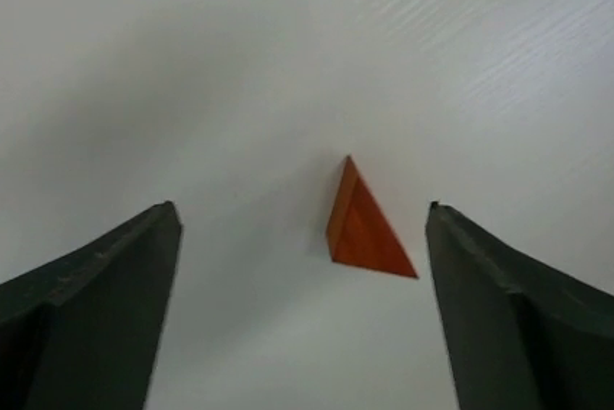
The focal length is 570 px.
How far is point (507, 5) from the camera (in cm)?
24.9
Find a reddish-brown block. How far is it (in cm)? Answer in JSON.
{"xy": [364, 241], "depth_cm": 24.7}
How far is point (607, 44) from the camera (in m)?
0.258
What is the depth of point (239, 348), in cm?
28.9
